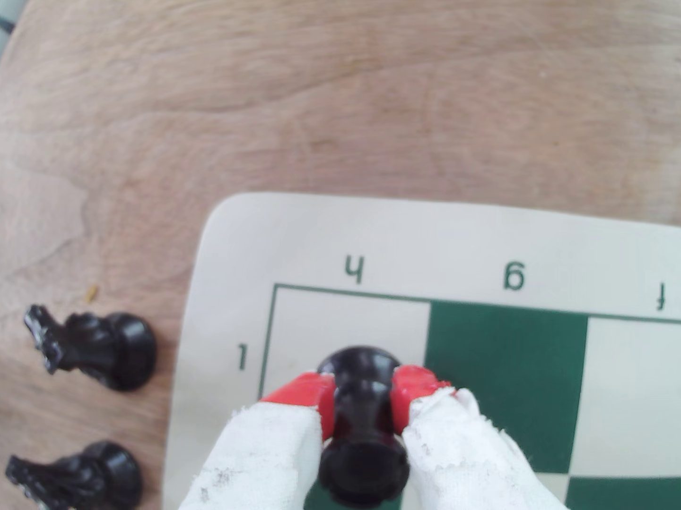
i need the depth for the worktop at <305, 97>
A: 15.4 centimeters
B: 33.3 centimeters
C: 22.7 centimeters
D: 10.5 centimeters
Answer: A: 15.4 centimeters
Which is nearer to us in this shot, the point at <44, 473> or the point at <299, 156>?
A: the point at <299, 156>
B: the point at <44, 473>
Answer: B: the point at <44, 473>
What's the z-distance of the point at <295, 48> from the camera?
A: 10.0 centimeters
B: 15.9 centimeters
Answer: B: 15.9 centimeters
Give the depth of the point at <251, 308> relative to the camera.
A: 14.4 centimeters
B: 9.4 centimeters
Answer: A: 14.4 centimeters
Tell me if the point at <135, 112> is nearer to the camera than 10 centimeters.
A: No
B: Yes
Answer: A: No
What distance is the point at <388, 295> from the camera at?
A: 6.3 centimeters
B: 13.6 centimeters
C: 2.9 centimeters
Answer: B: 13.6 centimeters
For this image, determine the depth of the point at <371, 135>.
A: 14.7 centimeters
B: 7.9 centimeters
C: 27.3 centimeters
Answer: A: 14.7 centimeters
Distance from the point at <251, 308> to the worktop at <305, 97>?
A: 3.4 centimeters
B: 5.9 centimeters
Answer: B: 5.9 centimeters
